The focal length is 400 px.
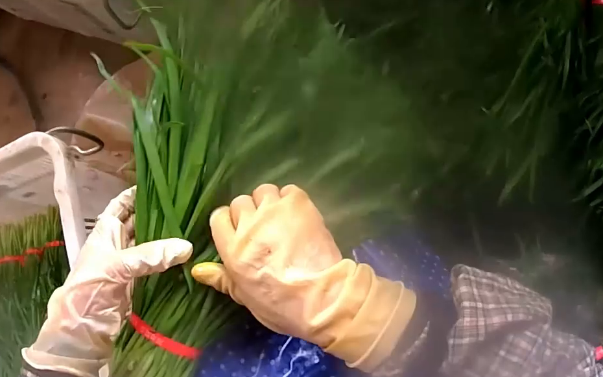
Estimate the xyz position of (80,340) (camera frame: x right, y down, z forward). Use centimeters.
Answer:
(-16.6, 11.5, 25.4)

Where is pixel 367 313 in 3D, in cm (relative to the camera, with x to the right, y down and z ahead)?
(4.5, 7.9, 24.9)

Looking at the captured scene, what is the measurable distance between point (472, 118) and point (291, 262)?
1.229 ft

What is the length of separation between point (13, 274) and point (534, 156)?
0.960 metres

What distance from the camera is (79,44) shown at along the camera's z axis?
0.832 meters

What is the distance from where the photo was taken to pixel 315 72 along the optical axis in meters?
0.367

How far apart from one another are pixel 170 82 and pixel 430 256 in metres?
0.392

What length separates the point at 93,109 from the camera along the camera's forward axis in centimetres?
73.3

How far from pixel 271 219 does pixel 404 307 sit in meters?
0.110

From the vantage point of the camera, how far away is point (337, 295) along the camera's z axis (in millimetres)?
257

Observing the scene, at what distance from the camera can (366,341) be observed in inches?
9.72

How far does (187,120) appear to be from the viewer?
309mm

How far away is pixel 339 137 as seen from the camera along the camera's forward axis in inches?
14.23

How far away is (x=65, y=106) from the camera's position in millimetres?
819

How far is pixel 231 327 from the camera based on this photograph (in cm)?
36.7

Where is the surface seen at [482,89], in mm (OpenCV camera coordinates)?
(255, -139, 503)
